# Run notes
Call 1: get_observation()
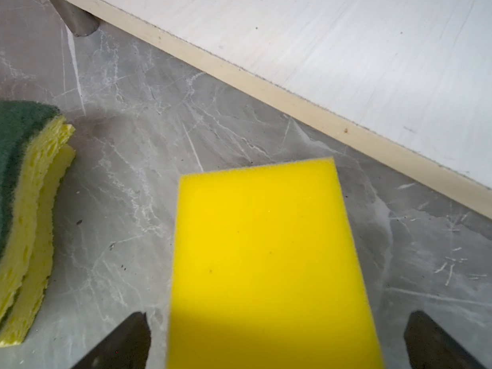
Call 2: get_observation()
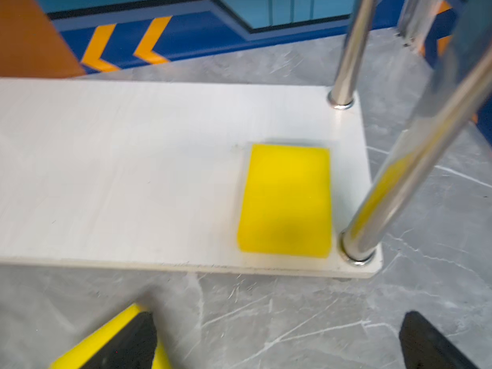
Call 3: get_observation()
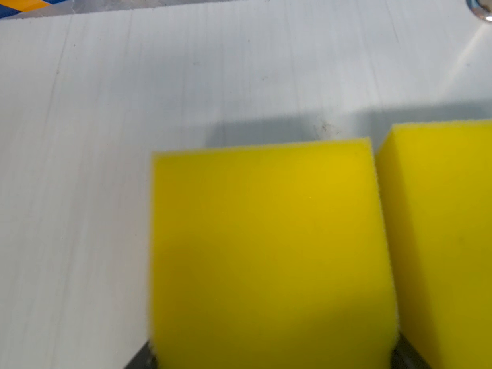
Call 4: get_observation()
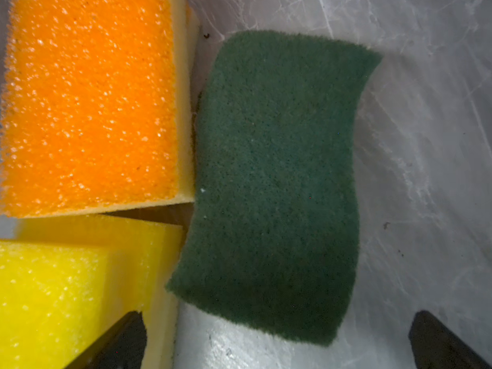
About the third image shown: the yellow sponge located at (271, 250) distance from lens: 3.0 in.
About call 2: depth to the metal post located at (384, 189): 5.3 in.
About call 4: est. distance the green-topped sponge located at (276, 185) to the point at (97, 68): 3.2 in.
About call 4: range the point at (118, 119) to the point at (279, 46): 2.7 in.
